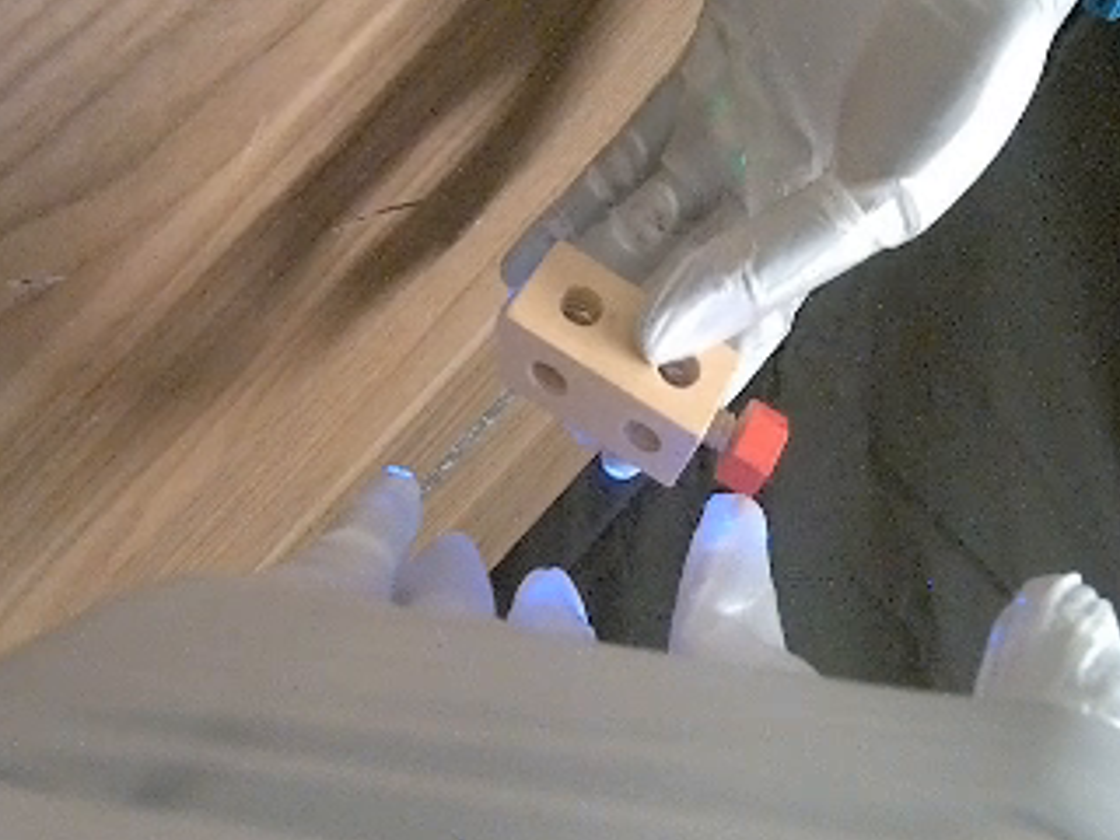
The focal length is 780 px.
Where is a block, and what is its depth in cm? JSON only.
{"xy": [603, 362], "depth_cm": 22.2}
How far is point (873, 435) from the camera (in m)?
0.739
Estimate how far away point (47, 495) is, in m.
0.239
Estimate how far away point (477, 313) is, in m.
0.373
